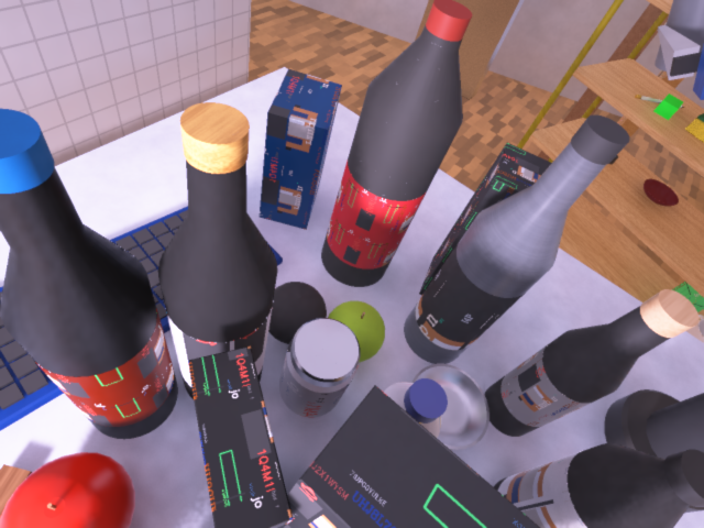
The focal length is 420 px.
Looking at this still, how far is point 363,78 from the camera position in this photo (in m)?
2.371

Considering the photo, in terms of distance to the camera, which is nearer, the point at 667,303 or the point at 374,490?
the point at 374,490

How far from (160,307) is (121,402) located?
14.4 centimetres

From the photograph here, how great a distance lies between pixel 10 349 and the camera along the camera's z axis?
0.379 metres

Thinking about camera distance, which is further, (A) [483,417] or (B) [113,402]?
(A) [483,417]

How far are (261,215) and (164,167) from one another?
15.0 centimetres

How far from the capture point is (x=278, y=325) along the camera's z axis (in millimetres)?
418

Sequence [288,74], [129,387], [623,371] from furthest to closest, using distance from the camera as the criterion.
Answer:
1. [288,74]
2. [623,371]
3. [129,387]

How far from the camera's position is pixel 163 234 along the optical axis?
490mm

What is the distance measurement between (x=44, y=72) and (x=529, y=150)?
2.291 meters

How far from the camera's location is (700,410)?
40.8cm

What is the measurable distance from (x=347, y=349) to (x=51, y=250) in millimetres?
232

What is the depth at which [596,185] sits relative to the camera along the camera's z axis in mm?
1152

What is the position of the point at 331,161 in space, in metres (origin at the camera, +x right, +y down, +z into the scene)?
(-0.032, -0.159, 0.654)

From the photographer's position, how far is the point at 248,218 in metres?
0.247

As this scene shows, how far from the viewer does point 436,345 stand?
458 mm

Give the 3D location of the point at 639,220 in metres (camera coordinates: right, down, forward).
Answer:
(0.751, -0.113, 1.102)

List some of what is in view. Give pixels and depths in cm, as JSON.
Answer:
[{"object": "bowl", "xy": [461, 408], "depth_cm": 45.9}, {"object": "box", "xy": [296, 146], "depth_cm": 45.7}, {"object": "bottle", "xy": [584, 364], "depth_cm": 34.5}]
